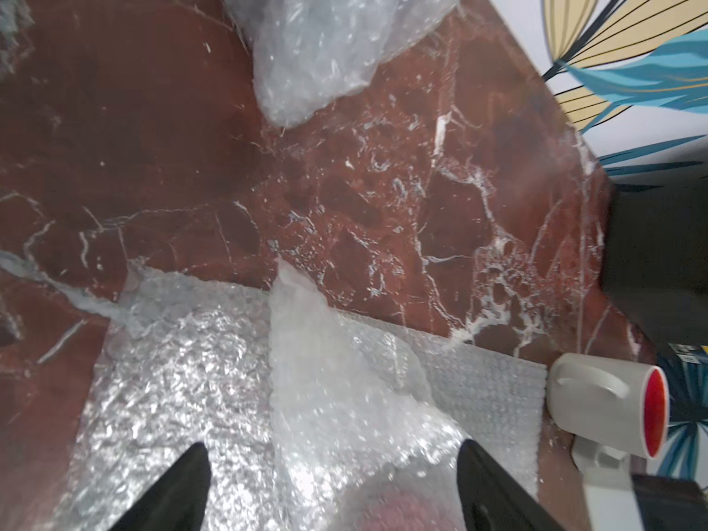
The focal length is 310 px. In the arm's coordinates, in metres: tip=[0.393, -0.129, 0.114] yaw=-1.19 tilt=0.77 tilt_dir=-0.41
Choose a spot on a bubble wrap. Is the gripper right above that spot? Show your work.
Bubble wrap: at (180, 389)
Spot straight below the gripper: (236, 381)
Gap right in the picture ≈ -0.028 m
Gap up in the picture ≈ 0.000 m
Picture right, in the arm's axes = (cos(yaw), sin(yaw)) = (cos(-1.19), sin(-1.19)) = (0.372, -0.928)
Picture up, in the arm's axes = (-sin(yaw), cos(yaw)) = (0.928, 0.372)
Move = gap right × picture right + gap up × picture up = -0.028 × (0.372, -0.928) + 0.000 × (0.928, 0.372) = (-0.010, 0.026) m
New position = tip + move = (0.393, -0.129) + (-0.010, 0.026) = (0.383, -0.103) m
Distance to move = √((-0.010)² + 0.026²) = 0.028 m
Lined up (within 0.02 m)? 0.028 ≥ 0.02, so no
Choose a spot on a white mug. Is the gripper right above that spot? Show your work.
White mug: at (607, 397)
Spot straight below the gripper: (236, 381)
Gap right in the picture ≈ 0.340 m
Gap up in the picture ≈ -0.052 m
Picture right, in the arm's axes = (cos(yaw), sin(yaw)) = (cos(-1.19), sin(-1.19)) = (0.372, -0.928)
Picture up, in the arm's axes = (-sin(yaw), cos(yaw)) = (0.928, 0.372)
Move = gap right × picture right + gap up × picture up = 0.340 × (0.372, -0.928) + (-0.052) × (0.928, 0.372) = (0.078, -0.335) m
New position = tip + move = (0.393, -0.129) + (0.078, -0.335) = (0.471, -0.464) m
Distance to move = √(0.078² + (-0.335)²) = 0.344 m
Lined up (within 0.02 m)? 0.344 ≥ 0.02, so no
